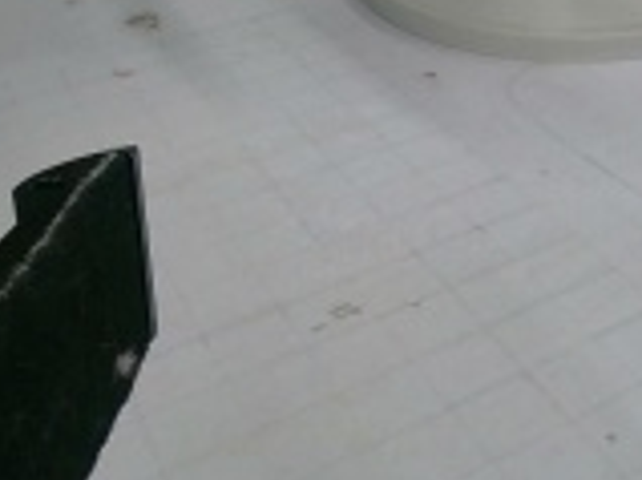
- depth of the surface at 86,365 (centimeters): 8.7
- lens-to-surface at 98,288 distance (centimeters): 9.0
- closest to lens, the surface at 58,207 or the surface at 272,252: surface at 58,207
- depth at the surface at 264,421 (centimeters): 23.3
- farther from viewpoint the surface at 482,151 vs the surface at 373,421: surface at 482,151
- Distance (the surface at 86,365, the surface at 272,252) (centimeters): 20.0
- the surface at 264,421 to the surface at 373,421 straight line (centimeters): 2.8
